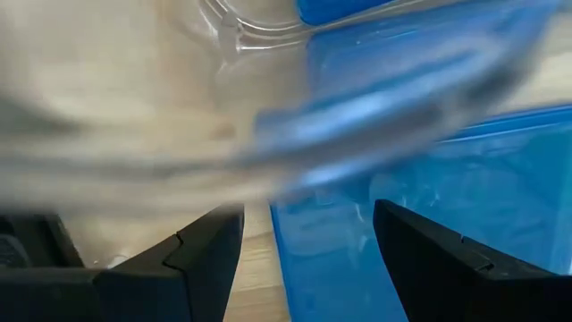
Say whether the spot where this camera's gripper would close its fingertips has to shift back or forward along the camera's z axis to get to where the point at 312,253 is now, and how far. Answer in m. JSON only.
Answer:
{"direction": "forward", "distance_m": 0.027}

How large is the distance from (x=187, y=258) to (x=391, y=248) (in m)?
0.063

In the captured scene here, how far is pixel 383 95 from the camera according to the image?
116mm

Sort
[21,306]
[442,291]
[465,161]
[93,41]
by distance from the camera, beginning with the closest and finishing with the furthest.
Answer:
[21,306]
[442,291]
[93,41]
[465,161]

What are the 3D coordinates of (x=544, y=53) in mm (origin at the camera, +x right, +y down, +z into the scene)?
(104, -45, 116)

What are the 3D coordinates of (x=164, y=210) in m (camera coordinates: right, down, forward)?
(-0.054, 0.021, 0.128)

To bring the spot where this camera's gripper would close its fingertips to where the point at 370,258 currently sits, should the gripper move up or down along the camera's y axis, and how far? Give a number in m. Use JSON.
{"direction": "down", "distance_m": 0.026}

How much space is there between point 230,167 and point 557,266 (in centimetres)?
16.8

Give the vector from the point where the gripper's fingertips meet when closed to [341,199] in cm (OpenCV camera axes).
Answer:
(1.4, -0.3, 2.0)

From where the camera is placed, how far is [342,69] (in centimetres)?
11.2

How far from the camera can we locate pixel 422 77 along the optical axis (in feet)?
0.377

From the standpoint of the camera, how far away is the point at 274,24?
10.4cm

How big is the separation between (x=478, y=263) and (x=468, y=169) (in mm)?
79

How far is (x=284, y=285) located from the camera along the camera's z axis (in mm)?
142

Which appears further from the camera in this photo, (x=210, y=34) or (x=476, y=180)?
(x=476, y=180)

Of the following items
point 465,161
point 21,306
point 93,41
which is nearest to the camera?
point 21,306

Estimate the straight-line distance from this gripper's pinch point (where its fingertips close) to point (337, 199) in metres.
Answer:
0.023

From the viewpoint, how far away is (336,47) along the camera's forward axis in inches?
4.29

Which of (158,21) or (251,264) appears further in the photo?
(251,264)

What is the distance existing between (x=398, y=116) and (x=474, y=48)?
3.8cm

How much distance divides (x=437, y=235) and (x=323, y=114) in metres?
0.062

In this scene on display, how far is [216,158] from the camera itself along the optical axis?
0.395ft

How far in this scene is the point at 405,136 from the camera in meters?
0.122

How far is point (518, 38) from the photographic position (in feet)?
0.368

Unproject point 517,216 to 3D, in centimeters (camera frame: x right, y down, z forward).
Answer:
(10.8, 2.5, 13.4)
